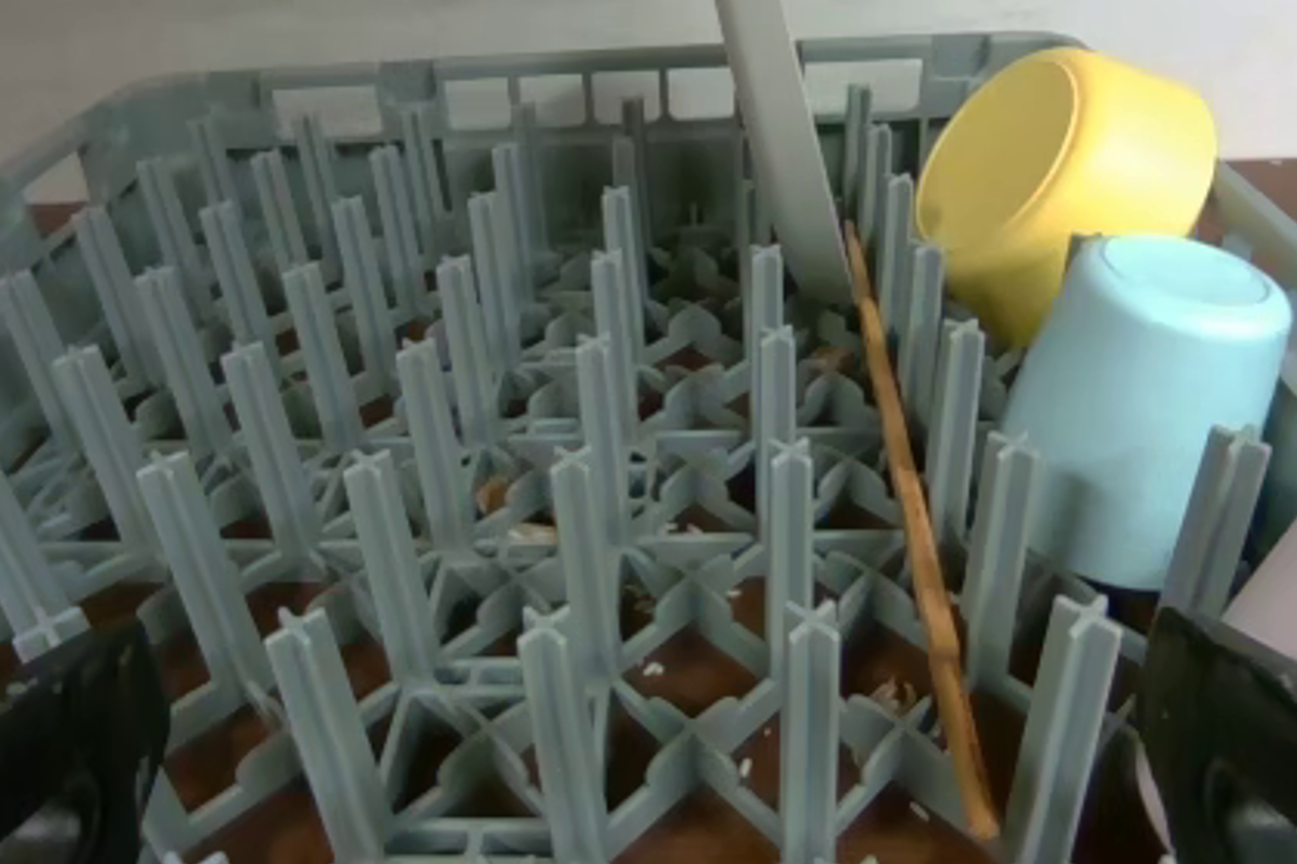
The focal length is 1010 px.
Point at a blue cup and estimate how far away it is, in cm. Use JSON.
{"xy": [1156, 357], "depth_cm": 26.2}
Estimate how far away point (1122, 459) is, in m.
0.28
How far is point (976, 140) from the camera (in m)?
0.40
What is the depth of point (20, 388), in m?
0.41
